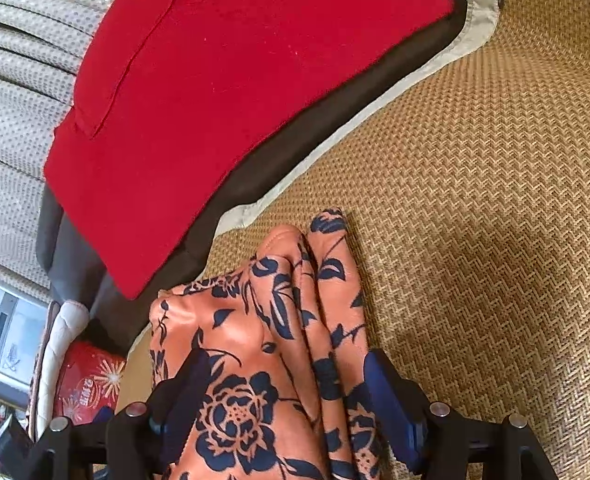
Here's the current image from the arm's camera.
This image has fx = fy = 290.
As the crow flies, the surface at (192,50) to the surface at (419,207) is 42 centimeters.
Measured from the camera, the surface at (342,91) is 36 centimeters away.
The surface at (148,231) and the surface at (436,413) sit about 58 centimeters from each other.
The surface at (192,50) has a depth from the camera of 38 centimeters.
